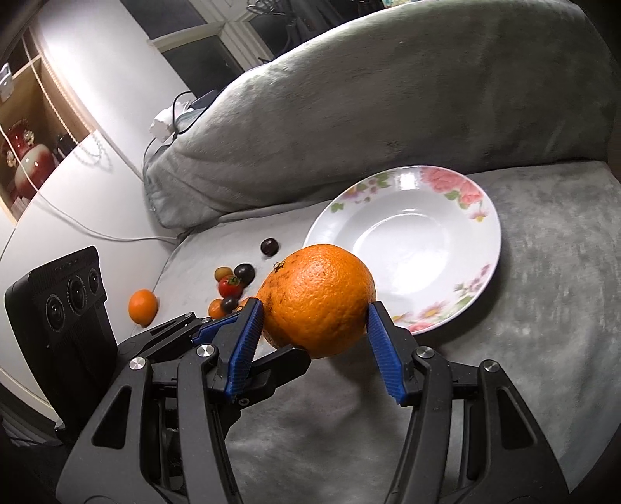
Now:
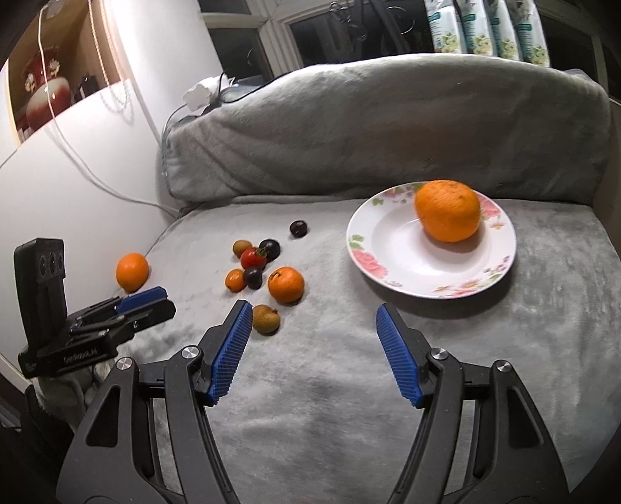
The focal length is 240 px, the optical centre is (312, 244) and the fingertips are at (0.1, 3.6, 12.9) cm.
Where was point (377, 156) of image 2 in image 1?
[331, 154]
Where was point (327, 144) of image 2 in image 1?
[277, 154]
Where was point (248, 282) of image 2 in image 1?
[225, 311]
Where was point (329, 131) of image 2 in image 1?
[273, 141]
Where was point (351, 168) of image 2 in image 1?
[308, 173]
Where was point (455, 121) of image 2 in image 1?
[409, 91]
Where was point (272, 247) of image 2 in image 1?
[245, 273]
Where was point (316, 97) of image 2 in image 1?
[249, 109]
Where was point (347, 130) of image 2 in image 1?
[290, 135]
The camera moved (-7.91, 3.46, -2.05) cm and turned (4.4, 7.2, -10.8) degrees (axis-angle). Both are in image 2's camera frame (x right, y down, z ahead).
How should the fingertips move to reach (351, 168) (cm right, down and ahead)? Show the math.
In image 1: (308, 173)
Lens distortion: small
Without the rotation = (308, 173) rotated by (-4.4, -7.2, 10.8) degrees = (290, 190)
Shift in x = 290 - 351 = -61 px
Pixels from centre = 290 - 312 = -22 px
Depth = (focal length * move right - pixels from centre * move ahead) / shift = (240 * (-7.91) - (-22) * (-2.05)) / (-61) = (-1898.4 - 45.1) / (-61) = -1943.5 / (-61) = 31.9 cm
Right of the camera ~ 5.4 cm
Down from the camera ~ -10.6 cm
From the fingertips = (right, down, depth) - fingertips = (5.4, -10.6, 31.9) - (0.1, 3.6, 12.9) = (5.3, -14.2, 19.0) cm
Between the fingers? no
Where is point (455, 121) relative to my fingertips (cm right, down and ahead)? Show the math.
In image 1: (409, 91)
Lens distortion: too large to triangulate
Depth ~ 22.1 cm
Right of the camera ~ 17.2 cm
Down from the camera ~ -14.7 cm
From the fingertips = (right, down, depth) - fingertips = (17.2, -14.7, 22.1) - (0.1, 3.6, 12.9) = (17.1, -18.3, 9.2) cm
Between the fingers? no
